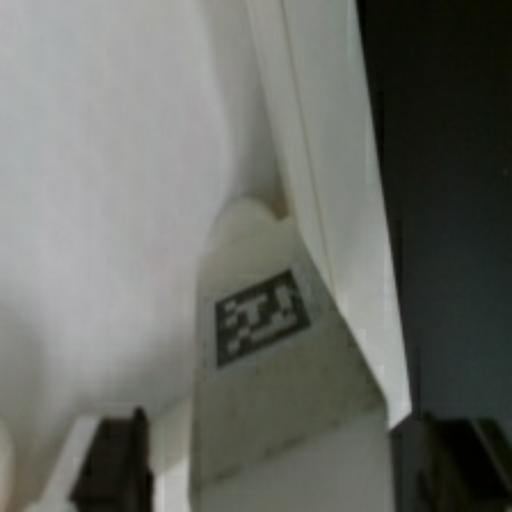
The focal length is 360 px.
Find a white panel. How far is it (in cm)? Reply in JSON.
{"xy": [115, 206], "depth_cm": 13.1}
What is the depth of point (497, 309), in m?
0.17
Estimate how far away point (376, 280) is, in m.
0.12
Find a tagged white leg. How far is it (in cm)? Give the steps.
Location: (264, 344)
Edges: (197, 365), (369, 365)
Span in pixels = 369 - 197 = 172 px
Actual span ≈ 3.4 cm
Depth = focal length · actual span / span in pixels = 360 · 3.4 / 172 = 7.1 cm
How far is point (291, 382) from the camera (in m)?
0.06
